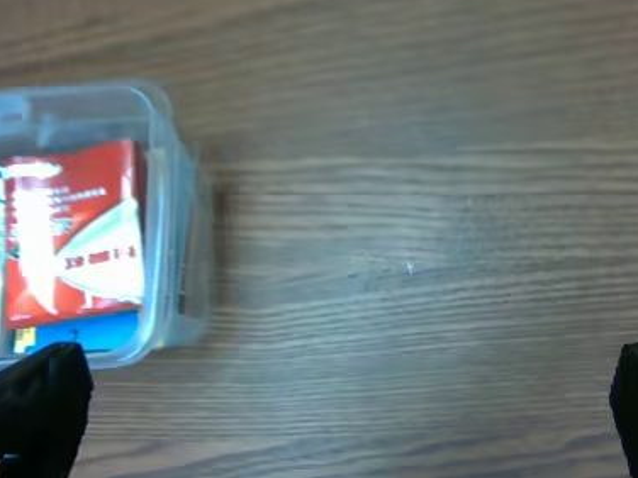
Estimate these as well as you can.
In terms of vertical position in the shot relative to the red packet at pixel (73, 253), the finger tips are further down.
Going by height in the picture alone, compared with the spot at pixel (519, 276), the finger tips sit lower.
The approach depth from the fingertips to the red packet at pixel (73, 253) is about 16.0 centimetres.
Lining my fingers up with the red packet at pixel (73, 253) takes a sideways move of 13.5 centimetres to the left.
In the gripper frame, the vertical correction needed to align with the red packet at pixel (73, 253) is 8.0 centimetres down.
